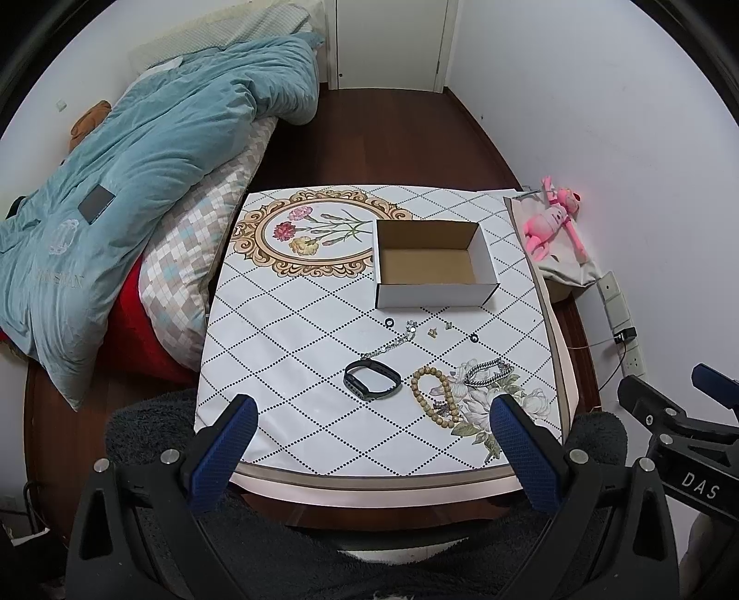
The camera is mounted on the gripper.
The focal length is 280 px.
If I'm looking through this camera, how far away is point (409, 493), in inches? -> 12.6 in from the camera.
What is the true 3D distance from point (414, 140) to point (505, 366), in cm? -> roughly 146.4 cm
